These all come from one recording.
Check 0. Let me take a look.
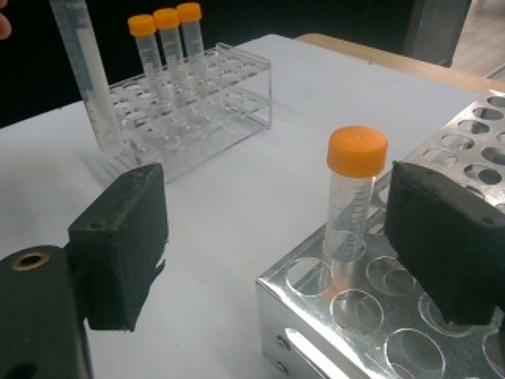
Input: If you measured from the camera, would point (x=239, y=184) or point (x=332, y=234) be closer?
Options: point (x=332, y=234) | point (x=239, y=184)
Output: point (x=332, y=234)
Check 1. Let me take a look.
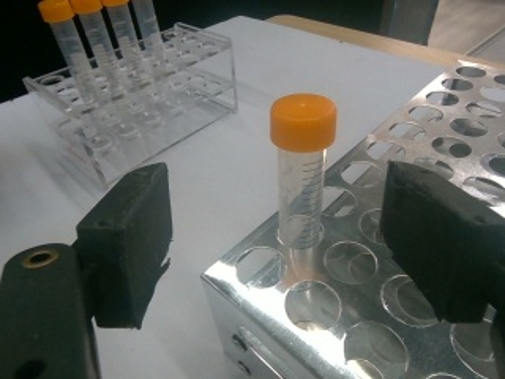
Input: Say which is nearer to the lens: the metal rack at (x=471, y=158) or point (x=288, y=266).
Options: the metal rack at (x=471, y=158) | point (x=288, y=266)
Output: point (x=288, y=266)
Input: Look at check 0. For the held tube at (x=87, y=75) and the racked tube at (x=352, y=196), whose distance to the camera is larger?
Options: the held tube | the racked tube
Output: the held tube
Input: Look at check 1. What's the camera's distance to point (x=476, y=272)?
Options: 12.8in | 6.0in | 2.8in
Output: 2.8in
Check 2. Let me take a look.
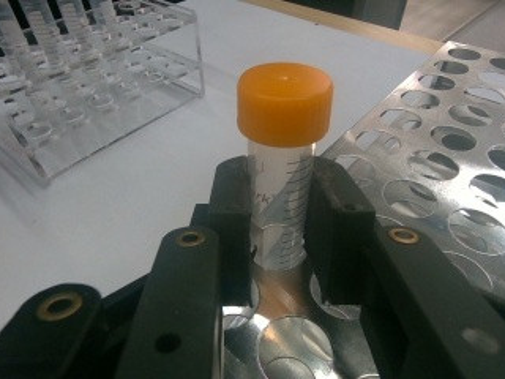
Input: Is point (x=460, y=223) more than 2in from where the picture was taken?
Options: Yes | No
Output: Yes
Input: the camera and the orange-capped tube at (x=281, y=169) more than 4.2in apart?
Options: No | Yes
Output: No
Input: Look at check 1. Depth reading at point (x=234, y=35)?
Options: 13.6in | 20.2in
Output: 20.2in
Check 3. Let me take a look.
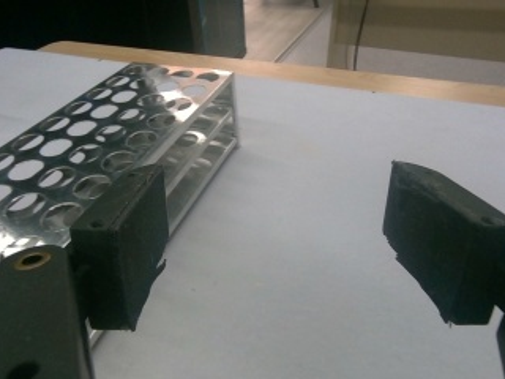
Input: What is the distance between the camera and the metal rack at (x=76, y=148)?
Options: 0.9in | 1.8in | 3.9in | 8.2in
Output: 8.2in
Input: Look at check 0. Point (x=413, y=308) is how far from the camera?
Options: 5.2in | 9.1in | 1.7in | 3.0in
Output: 5.2in
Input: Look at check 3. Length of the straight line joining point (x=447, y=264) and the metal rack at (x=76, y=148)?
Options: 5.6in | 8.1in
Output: 8.1in
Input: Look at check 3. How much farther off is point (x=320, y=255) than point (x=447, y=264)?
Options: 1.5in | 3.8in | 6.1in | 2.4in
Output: 6.1in
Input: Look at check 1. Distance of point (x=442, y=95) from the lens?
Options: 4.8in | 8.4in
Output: 8.4in
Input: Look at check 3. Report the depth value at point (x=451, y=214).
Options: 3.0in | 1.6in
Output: 3.0in
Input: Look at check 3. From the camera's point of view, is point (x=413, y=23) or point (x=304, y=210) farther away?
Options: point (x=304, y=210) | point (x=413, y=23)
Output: point (x=413, y=23)
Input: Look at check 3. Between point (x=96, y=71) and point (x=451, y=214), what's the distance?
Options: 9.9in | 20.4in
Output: 20.4in
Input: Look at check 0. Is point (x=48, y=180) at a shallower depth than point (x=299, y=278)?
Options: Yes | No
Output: No
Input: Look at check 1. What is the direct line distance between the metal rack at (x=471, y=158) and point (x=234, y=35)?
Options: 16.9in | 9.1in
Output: 16.9in
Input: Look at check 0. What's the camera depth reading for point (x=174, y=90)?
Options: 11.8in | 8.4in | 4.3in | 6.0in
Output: 11.8in
